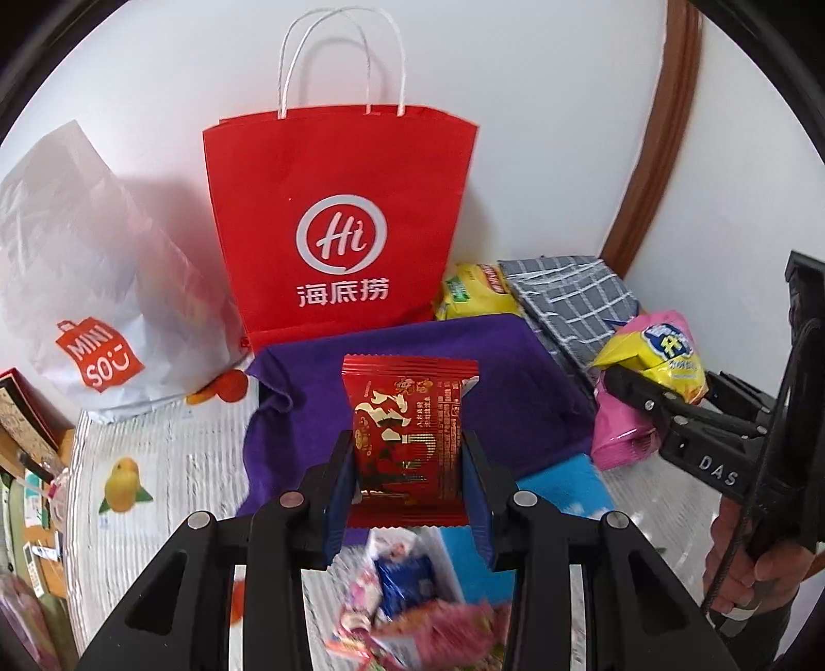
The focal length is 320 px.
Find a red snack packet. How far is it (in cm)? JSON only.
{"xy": [405, 401], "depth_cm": 11.0}
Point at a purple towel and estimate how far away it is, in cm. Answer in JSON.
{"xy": [531, 420], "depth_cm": 32.2}
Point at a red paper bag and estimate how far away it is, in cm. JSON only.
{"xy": [336, 206], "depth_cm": 24.6}
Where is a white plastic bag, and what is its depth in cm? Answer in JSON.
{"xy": [153, 350], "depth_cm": 23.0}
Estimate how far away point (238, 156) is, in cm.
18.0
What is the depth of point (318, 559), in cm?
6.1
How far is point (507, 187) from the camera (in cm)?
39.9
